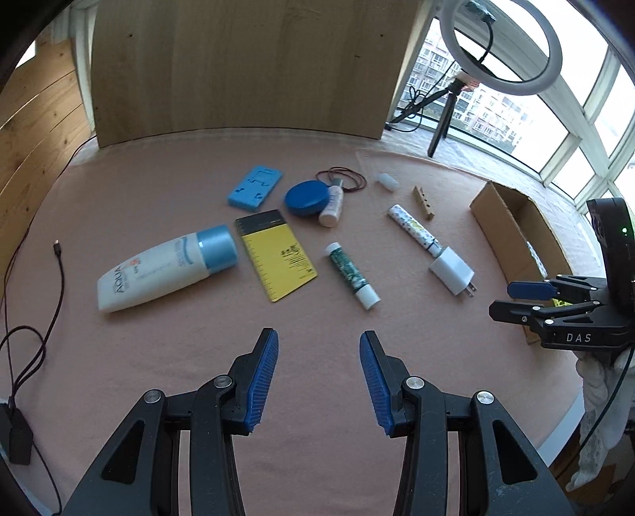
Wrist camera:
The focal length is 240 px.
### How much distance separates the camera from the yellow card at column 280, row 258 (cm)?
~21.8 centimetres.

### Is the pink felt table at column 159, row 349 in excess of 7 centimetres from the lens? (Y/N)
Y.

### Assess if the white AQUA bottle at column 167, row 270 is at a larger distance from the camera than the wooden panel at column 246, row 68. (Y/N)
N.

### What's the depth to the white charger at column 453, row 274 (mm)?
~232 millimetres.

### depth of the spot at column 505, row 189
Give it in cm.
~31.5 centimetres.

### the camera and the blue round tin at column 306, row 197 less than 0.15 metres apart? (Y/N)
N.

